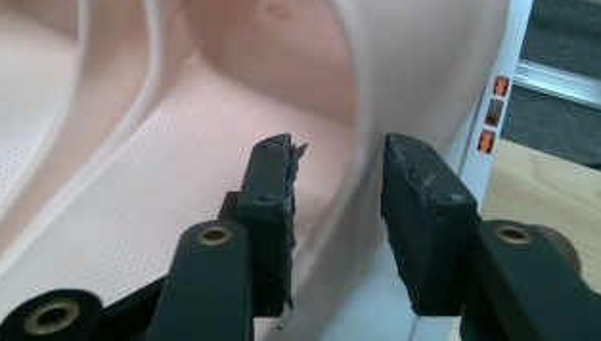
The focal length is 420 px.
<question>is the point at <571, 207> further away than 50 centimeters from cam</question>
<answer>Nope</answer>
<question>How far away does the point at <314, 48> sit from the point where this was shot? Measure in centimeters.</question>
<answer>16.4 centimeters</answer>
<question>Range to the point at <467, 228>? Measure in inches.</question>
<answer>2.9 inches</answer>
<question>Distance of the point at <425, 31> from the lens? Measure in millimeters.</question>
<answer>118 millimeters</answer>
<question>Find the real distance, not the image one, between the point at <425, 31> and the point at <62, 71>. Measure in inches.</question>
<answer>5.8 inches</answer>
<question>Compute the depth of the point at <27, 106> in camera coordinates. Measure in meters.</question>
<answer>0.167 meters</answer>
